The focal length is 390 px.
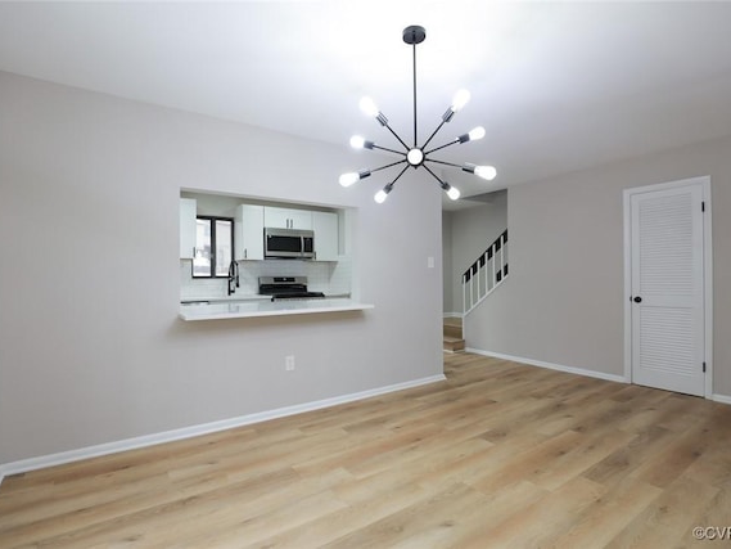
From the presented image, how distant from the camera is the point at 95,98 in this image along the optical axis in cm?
267

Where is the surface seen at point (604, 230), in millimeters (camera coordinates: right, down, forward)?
(2760, -506, 4563)

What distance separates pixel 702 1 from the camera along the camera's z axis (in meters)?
1.85

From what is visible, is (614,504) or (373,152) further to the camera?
(373,152)

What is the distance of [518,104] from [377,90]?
1084mm

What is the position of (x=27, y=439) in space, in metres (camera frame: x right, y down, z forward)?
(-2.11, 1.03, 2.44)

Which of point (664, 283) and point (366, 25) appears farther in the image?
point (664, 283)

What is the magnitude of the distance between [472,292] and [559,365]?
2055mm

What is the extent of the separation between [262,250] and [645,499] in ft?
15.2

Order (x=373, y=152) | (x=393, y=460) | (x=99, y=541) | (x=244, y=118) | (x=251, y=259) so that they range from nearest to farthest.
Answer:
1. (x=99, y=541)
2. (x=393, y=460)
3. (x=244, y=118)
4. (x=373, y=152)
5. (x=251, y=259)

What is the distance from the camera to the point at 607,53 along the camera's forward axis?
7.43 ft

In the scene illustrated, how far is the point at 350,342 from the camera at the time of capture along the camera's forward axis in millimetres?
3823

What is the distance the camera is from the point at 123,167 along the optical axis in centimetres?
276

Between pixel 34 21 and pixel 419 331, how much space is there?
378 cm

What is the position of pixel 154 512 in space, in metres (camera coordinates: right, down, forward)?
(-1.08, 1.22, 2.00)

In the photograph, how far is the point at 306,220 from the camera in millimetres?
5708

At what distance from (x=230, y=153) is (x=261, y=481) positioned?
7.91 ft

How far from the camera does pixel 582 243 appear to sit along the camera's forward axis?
4.76 m

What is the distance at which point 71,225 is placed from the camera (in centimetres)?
258

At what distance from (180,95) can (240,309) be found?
167 cm

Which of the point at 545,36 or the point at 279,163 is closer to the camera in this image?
the point at 545,36

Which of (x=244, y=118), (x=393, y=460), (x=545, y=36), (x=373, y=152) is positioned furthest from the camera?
(x=373, y=152)

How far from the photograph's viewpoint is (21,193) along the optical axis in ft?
7.98
